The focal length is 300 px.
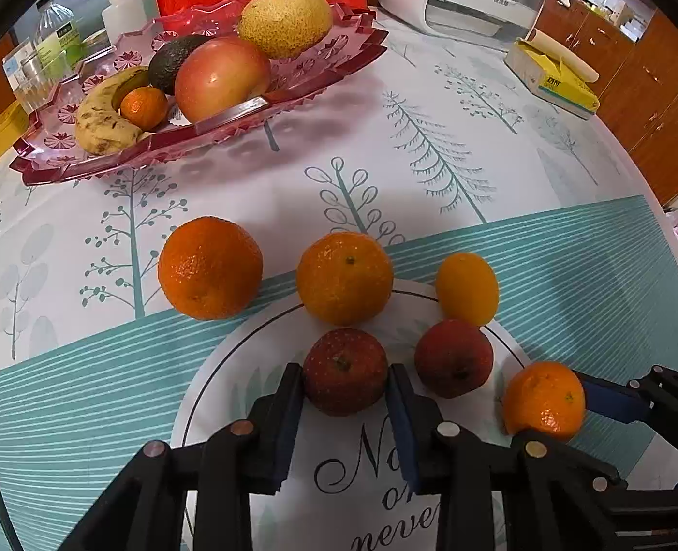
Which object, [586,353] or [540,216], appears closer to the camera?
[586,353]

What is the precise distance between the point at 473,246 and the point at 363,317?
3.53 inches

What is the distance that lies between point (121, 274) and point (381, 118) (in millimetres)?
208

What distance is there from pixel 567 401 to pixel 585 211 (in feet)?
0.664

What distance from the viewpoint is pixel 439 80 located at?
0.252 meters

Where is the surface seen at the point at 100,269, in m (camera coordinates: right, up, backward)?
(-0.142, 0.007, -0.135)

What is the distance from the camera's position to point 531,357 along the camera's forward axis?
0.456 feet

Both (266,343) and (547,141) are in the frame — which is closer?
(266,343)

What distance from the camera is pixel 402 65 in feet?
0.839

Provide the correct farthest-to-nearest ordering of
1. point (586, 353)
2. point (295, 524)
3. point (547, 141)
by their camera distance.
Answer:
point (547, 141), point (586, 353), point (295, 524)

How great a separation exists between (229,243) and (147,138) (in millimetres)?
54

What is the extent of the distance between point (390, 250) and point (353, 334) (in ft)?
0.199

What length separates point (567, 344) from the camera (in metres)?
0.144

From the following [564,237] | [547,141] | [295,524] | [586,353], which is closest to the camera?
[295,524]

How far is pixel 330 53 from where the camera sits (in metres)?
0.176

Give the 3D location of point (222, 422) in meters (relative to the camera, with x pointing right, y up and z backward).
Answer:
(-0.052, -0.064, -0.113)

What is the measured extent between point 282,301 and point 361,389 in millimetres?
59

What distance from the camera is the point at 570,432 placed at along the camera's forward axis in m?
0.090

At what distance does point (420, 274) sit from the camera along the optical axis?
153 millimetres

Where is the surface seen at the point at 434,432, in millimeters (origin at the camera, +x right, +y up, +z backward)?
(27, -44, -72)

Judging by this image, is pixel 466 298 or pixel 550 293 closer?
pixel 466 298

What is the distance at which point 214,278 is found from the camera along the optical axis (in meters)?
0.104

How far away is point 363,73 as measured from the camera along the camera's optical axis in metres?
0.237
